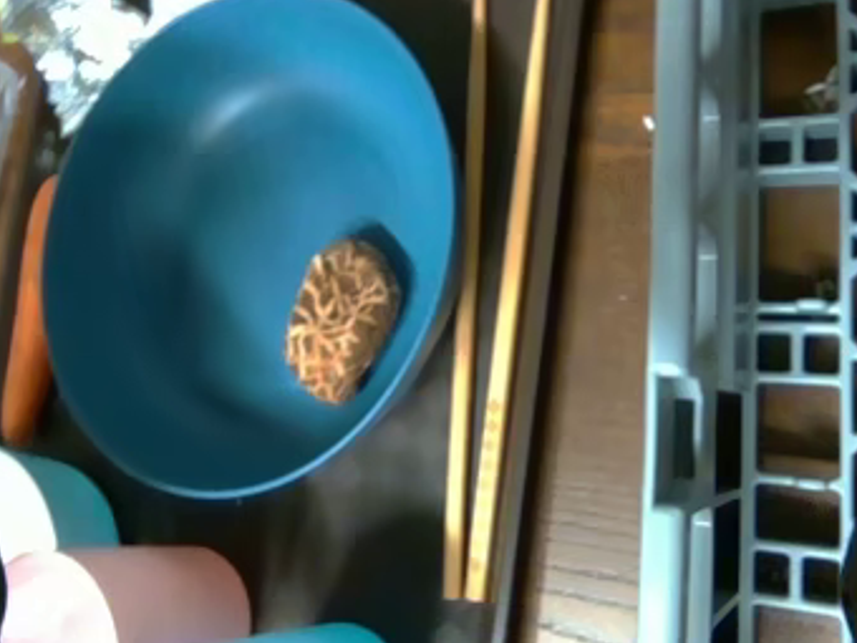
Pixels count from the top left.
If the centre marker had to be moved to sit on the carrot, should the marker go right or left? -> left
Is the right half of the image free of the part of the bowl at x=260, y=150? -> yes
